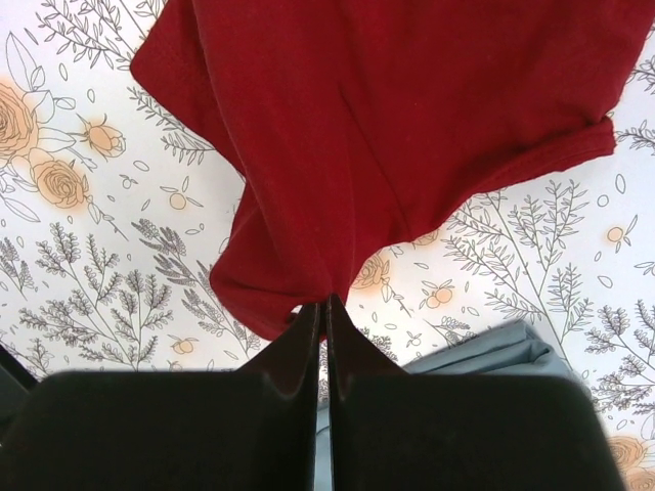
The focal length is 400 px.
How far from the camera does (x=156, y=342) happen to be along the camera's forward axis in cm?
26.1

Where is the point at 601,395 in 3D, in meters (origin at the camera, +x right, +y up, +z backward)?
(0.182, -0.097, -0.265)

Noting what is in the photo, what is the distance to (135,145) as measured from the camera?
0.679ft

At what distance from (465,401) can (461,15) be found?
187 millimetres

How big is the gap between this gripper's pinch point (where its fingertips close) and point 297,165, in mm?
63

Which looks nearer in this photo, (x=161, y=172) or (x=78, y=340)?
(x=161, y=172)

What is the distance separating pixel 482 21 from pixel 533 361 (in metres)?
0.179

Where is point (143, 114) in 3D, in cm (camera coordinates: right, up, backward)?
(-9.2, 6.8, -20.0)

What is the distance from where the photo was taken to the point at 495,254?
225mm

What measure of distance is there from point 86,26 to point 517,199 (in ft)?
0.746

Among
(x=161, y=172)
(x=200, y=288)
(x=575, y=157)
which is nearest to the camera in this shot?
(x=575, y=157)

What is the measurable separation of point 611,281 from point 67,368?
0.352 metres

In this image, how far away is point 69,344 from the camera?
0.867 ft

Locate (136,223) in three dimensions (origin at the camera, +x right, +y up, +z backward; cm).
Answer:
(-10.8, 1.5, -22.6)

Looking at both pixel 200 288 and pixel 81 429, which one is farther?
pixel 200 288

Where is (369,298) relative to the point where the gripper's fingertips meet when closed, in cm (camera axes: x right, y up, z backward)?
(2.6, -1.0, -9.1)

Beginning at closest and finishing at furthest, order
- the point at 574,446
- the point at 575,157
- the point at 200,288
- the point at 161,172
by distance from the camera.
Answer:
the point at 574,446
the point at 575,157
the point at 161,172
the point at 200,288

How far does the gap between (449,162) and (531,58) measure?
57mm

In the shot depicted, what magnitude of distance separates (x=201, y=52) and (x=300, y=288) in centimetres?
12.0

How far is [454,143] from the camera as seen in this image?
0.651 feet

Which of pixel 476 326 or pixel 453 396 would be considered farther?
pixel 476 326

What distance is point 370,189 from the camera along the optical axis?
0.206m

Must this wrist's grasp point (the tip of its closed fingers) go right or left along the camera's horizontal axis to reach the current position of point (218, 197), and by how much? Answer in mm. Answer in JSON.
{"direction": "left", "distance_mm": 58}

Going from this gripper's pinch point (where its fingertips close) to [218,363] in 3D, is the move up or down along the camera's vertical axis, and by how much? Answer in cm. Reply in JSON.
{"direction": "down", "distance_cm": 5.6}

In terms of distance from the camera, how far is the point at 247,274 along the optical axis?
16.1 centimetres

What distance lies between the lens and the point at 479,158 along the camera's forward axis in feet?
0.654

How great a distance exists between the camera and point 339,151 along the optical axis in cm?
18.5
